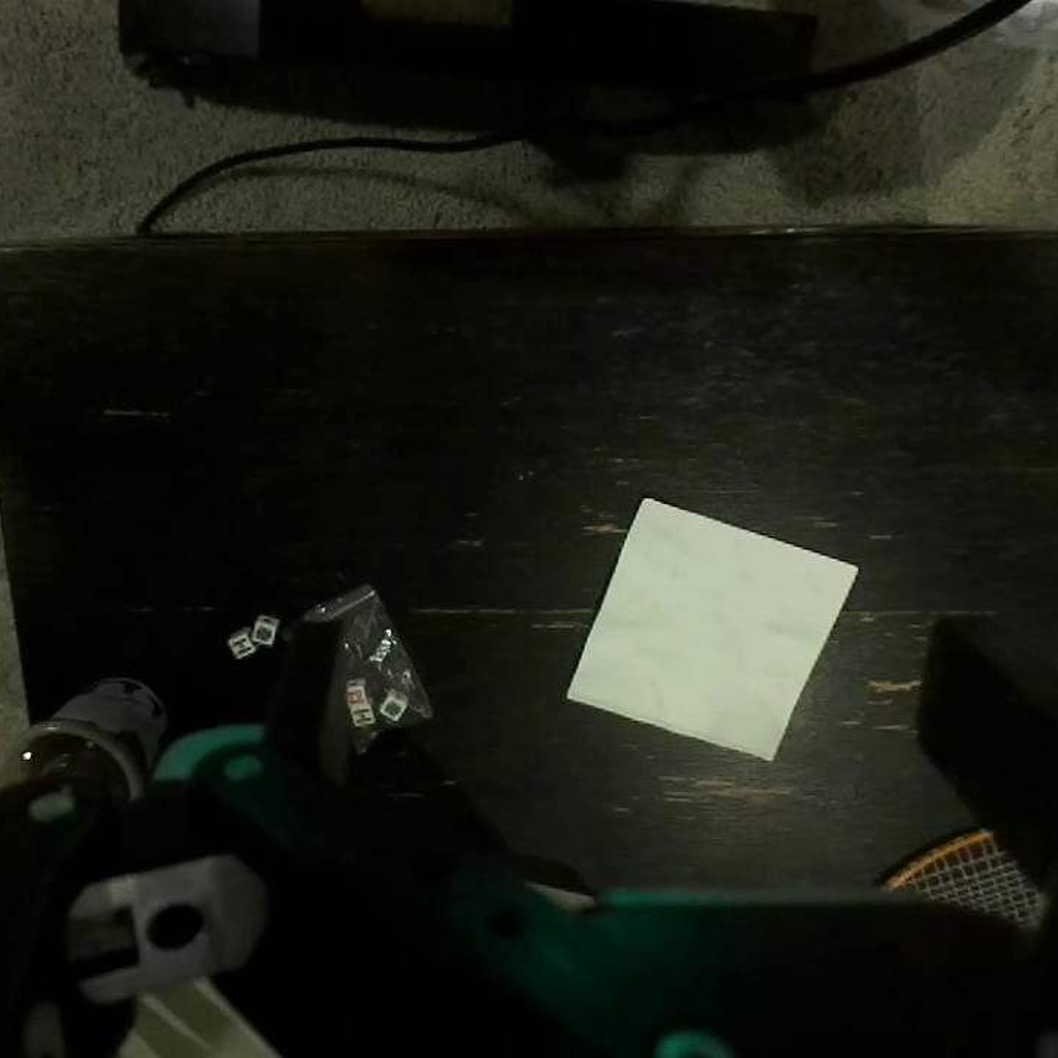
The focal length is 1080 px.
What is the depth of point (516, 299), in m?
0.746
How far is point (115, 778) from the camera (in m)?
0.703
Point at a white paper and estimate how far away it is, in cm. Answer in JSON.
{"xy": [726, 600], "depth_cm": 78.2}
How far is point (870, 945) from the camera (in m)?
0.092
